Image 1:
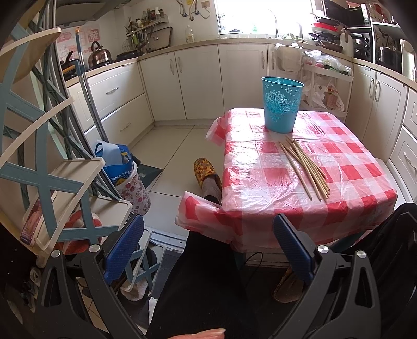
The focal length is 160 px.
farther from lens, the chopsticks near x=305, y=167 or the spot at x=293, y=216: the chopsticks near x=305, y=167
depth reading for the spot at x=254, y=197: 0.291 m
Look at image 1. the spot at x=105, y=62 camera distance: 1.026 m
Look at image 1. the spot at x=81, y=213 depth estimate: 0.276 m
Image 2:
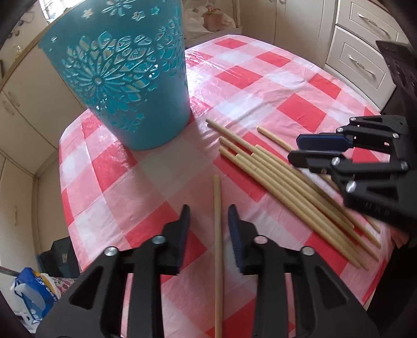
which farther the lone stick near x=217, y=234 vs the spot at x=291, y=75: the spot at x=291, y=75
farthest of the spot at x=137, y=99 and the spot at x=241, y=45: the spot at x=241, y=45
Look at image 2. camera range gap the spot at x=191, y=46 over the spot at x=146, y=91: 0.461 m
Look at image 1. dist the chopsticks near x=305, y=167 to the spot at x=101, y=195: 0.631 m
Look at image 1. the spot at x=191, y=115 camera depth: 1.490 m
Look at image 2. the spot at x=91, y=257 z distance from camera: 0.119 m
